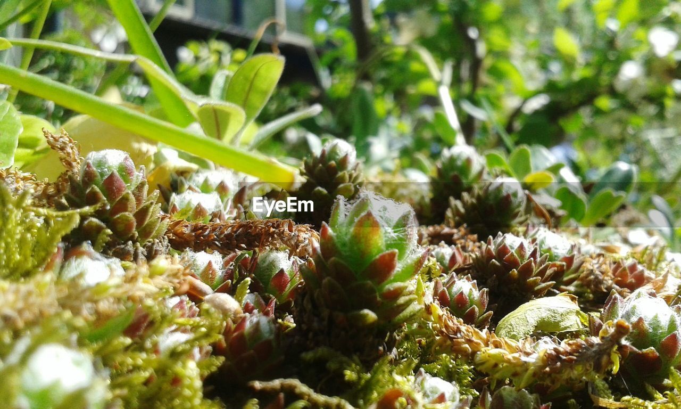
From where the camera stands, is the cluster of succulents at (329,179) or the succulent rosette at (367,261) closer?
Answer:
succulent rosette
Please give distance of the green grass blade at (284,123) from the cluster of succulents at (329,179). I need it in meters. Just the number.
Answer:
0.050
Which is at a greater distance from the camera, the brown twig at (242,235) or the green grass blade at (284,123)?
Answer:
green grass blade
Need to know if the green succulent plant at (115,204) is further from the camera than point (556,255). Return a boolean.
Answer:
False
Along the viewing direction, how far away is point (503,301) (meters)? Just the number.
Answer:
0.186
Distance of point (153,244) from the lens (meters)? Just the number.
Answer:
0.160
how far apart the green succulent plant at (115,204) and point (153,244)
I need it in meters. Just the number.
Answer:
0.014
